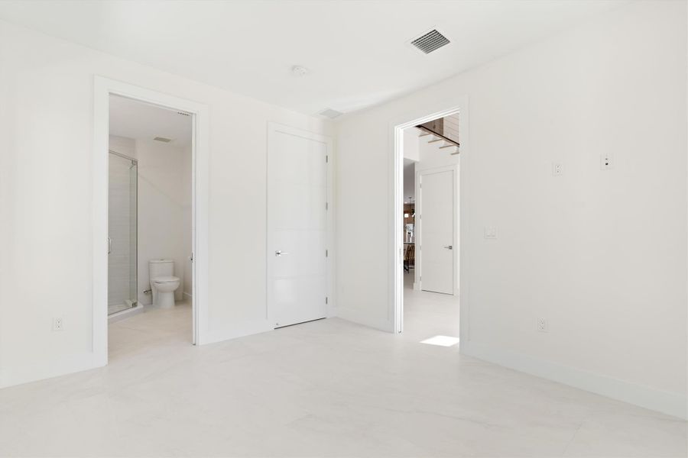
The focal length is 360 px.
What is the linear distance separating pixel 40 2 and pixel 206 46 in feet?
3.52

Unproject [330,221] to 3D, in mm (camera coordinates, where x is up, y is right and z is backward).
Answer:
(99, -182, -4852)

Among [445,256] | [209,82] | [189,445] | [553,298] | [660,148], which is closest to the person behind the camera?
[189,445]

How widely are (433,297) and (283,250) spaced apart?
126 inches

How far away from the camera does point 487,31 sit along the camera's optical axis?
2.74 metres

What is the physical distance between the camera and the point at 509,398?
2.44 m

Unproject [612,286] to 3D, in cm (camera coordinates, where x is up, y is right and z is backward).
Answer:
(-40, 188, -250)

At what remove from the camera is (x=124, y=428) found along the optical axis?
206cm

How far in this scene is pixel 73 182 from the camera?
2939 millimetres

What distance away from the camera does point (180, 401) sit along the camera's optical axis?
7.82ft

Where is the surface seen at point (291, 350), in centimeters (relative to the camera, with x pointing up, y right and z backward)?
(-118, -51, -346)

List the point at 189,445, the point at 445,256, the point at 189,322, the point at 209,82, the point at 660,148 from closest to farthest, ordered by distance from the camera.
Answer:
the point at 189,445 → the point at 660,148 → the point at 209,82 → the point at 189,322 → the point at 445,256

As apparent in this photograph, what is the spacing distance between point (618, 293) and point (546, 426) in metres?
1.08

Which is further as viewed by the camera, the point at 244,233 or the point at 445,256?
the point at 445,256

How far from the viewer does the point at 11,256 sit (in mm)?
2678

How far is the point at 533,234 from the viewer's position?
291cm

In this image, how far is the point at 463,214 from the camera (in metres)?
3.40

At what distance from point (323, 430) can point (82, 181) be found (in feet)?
9.04

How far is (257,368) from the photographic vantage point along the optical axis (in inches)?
118

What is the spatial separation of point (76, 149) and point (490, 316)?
3817mm

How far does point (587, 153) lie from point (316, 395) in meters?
2.63

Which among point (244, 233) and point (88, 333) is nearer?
point (88, 333)

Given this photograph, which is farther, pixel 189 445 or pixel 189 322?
pixel 189 322
